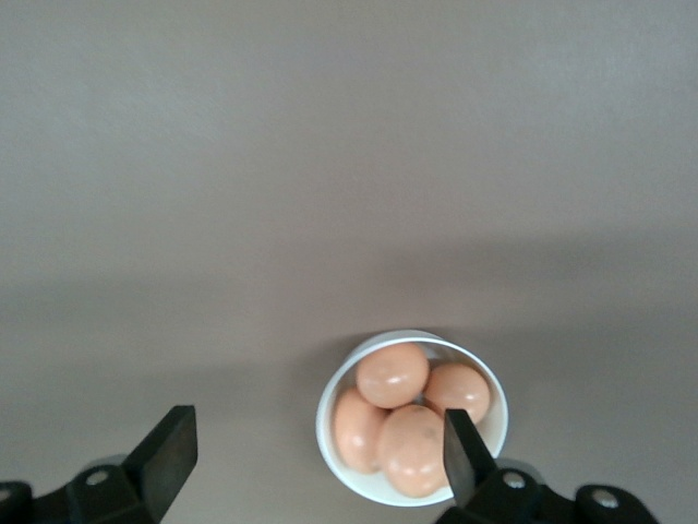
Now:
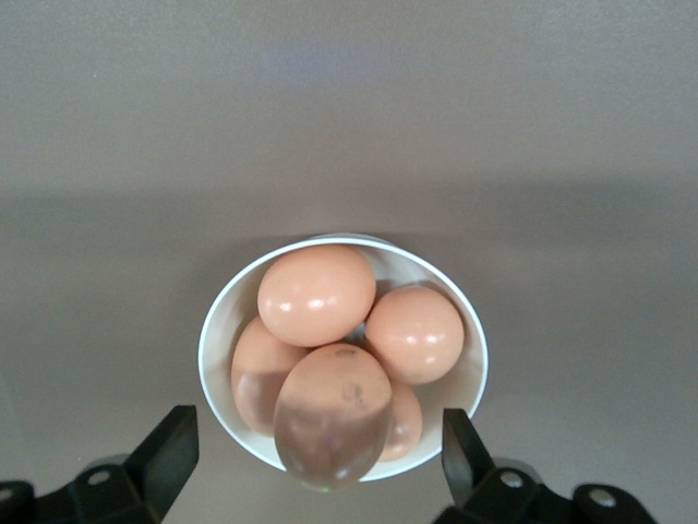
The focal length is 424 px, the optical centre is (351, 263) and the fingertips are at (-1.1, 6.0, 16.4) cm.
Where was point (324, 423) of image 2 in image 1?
[415, 456]
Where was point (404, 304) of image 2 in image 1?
[449, 375]
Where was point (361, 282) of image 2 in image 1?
[420, 364]
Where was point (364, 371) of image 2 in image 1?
[433, 421]
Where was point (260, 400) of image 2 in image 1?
[360, 446]
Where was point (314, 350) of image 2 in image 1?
[396, 410]
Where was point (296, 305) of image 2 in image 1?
[384, 382]
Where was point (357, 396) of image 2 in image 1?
[433, 436]
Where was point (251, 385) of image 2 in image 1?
[353, 436]
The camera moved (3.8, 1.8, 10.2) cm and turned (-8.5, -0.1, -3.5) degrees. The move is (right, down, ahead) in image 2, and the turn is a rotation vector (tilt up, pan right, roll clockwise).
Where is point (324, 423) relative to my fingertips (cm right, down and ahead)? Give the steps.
Match in image 1: (415, 456)
Lens distortion: small
Corrected for the turn = (415, 456) rotated by (8.5, 0.1, 3.5) degrees = (403, 388)
Parallax in x = 403 - 324 = 79 px
Pixels from centre = 403 - 351 = 52 px
Depth = (focal length × move right - pixels from centre × move ahead) / parallax = (424 × 3.8 - 52 × 10.2) / 79 = (1611.2 - 530.4) / 79 = 1080.8 / 79 = 13.7 cm
Right of the camera = (x - centre x) × depth / focal length = (324 - 351) × 13.7 / 424 = -0.9 cm
Down from the camera = (y - centre y) × depth / focal length = (423 - 263) × 13.7 / 424 = 5.2 cm
Offset = (right, down, depth) - fingertips = (-0.9, 5.2, 13.7) - (-1.1, 6.0, 16.4) = (0.2, -0.8, -2.7) cm
Between the fingers? maybe
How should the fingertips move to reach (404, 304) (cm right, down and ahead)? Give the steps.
Match in image 1: (449, 375)
Lens distortion: small
Corrected for the turn = (449, 375) rotated by (8.5, 0.1, 3.5) degrees = (442, 315)
Parallax in x = 442 - 404 = 38 px
Pixels from centre = 442 - 351 = 91 px
Depth = (focal length × move right - pixels from centre × move ahead) / parallax = (424 × 3.8 - 91 × 10.2) / 38 = (1611.2 - 928.2) / 38 = 683 / 38 = 18.0 cm
Right of the camera = (x - centre x) × depth / focal length = (404 - 351) × 18.0 / 424 = 2.2 cm
Down from the camera = (y - centre y) × depth / focal length = (304 - 263) × 18.0 / 424 = 1.7 cm
Offset = (right, down, depth) - fingertips = (2.2, 1.7, 18.0) - (-1.1, 6.0, 16.4) = (3.3, -4.3, 1.6) cm
Between the fingers? no
